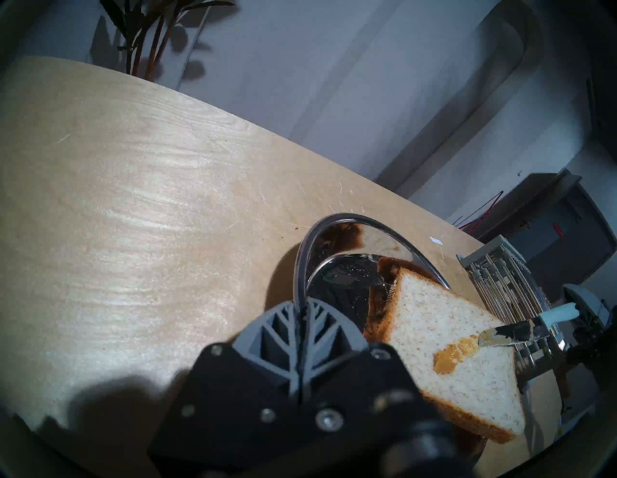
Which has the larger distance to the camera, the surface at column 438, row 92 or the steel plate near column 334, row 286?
the surface at column 438, row 92

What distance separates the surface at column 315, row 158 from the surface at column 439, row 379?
28.9 cm

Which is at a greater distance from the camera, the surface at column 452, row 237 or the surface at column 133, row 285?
the surface at column 452, row 237

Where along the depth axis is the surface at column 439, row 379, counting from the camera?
12.5 cm

